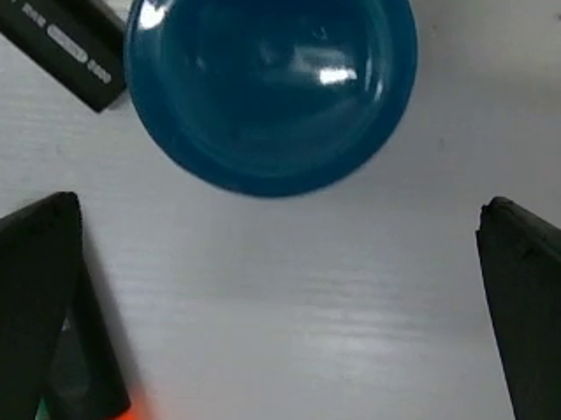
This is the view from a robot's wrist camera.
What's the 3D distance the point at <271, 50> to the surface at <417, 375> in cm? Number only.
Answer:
14.7
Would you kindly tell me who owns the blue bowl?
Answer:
Sorry, the photo can't tell me that.
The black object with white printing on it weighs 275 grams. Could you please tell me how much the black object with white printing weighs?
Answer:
It weighs 275 grams.
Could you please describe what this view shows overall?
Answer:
A shiny blue bowl sits on a pale, light grey surface, with a black object bearing white printing beside it. Dark gripper fingers reach in from the left and right edges, and another dark object with a bright orange part is partly visible at the lower left.
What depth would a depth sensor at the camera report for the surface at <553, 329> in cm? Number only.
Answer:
10.7
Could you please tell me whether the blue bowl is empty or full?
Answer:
The blue bowl appears to be empty.
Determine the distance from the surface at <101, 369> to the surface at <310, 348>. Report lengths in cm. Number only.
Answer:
7.0
